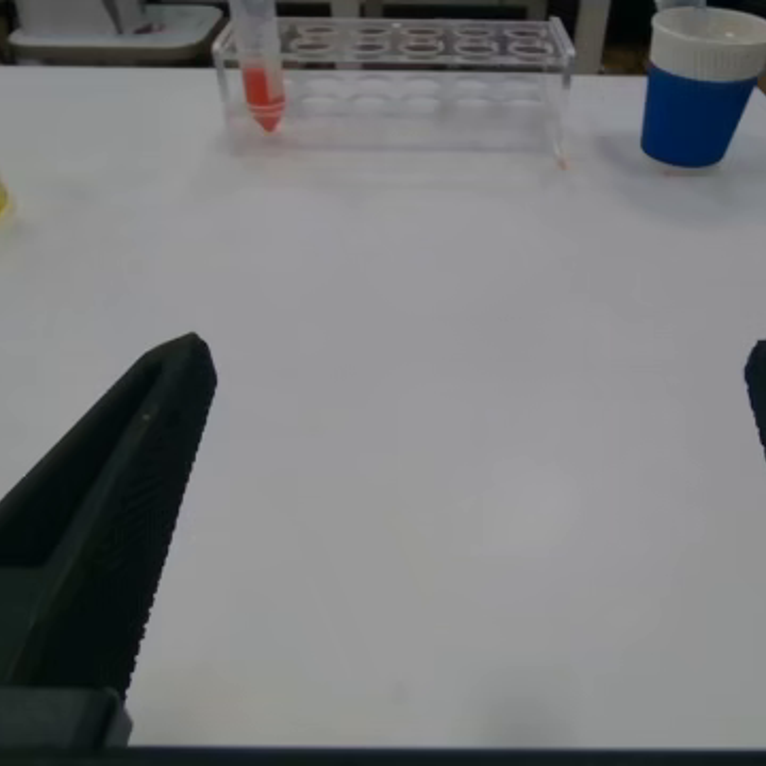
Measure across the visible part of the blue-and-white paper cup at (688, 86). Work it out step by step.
Physical size: about 6.2 cm
Endpoints: (650, 82), (749, 94)
Apparent size = sqrt((749 - 650)^2 + (94 - 82)^2) = 100 px
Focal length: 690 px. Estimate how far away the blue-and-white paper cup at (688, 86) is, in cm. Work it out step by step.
Distance from the camera = focal length * physical size / apparent size = 690 * 6.2 / 100 = 42.8 cm
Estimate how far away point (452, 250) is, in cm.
41.1
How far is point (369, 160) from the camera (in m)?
0.497
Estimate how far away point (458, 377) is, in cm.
33.2
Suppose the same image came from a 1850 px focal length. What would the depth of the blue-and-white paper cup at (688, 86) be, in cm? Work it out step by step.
Distance from the camera = focal length * physical size / apparent size = 1850 * 6.2 / 100 = 114.7 cm
